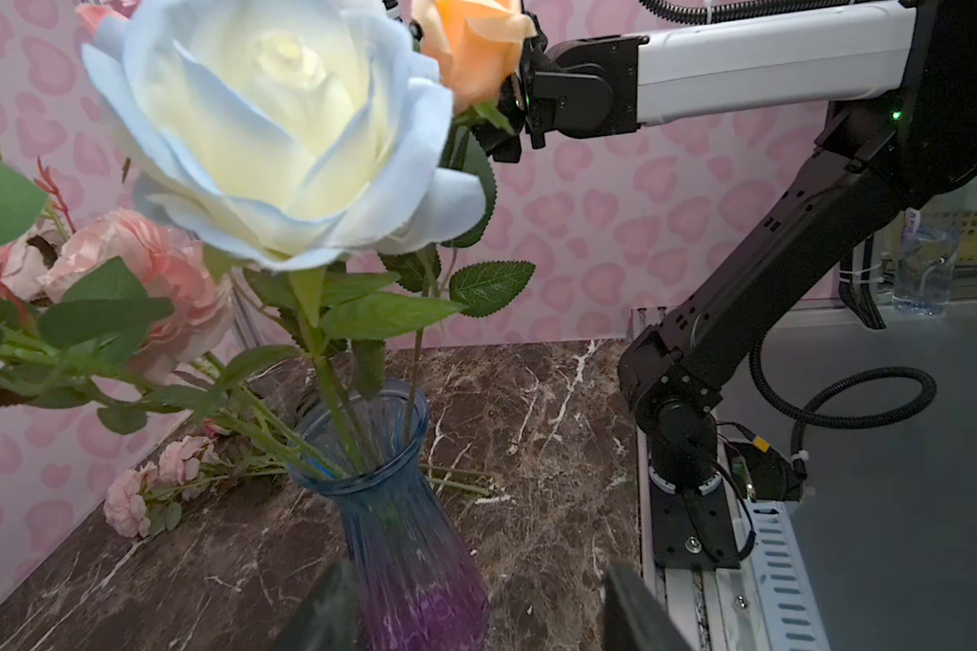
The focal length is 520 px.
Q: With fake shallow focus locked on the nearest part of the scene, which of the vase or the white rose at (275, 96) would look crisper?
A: The white rose.
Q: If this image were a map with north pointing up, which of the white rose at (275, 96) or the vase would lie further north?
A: The white rose.
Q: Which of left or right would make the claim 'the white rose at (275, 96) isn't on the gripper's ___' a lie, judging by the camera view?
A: Left.
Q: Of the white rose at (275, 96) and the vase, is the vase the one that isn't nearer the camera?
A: Yes.
